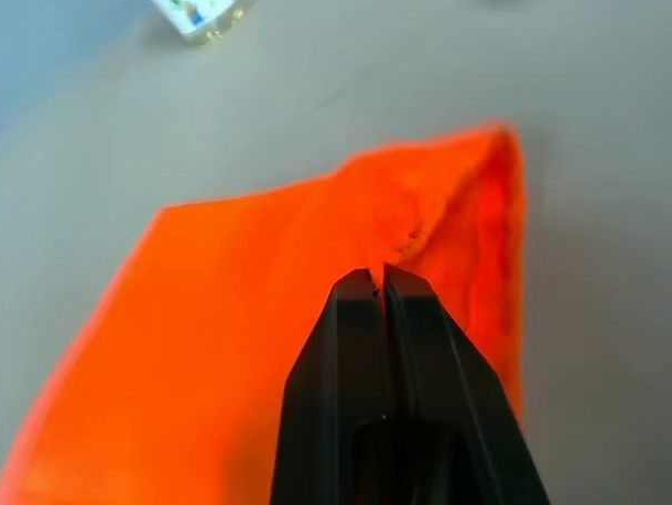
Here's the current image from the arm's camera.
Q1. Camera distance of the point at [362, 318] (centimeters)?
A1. ~7.3 cm.

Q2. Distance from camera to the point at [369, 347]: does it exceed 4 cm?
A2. Yes.

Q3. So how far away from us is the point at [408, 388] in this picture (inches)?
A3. ~2.4 in.

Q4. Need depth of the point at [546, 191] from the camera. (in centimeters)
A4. ~14.0 cm.

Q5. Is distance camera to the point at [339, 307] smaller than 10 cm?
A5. Yes.

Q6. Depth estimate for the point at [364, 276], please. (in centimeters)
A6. ~9.1 cm.

